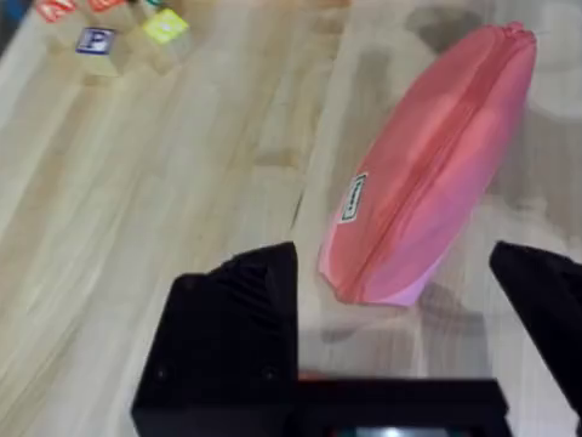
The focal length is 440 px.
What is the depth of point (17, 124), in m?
0.399
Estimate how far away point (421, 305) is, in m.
0.328
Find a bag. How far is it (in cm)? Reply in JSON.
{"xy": [432, 158], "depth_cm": 27.5}
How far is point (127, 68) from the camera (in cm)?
41.6
